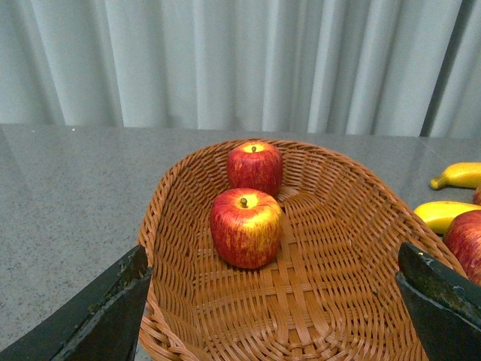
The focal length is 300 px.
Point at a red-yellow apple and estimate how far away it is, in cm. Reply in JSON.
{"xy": [246, 216], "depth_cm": 25.8}
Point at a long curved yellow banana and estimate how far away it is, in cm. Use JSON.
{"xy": [460, 174], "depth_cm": 43.5}
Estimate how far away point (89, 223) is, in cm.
35.9
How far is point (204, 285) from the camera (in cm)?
26.8
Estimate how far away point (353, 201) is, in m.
0.339
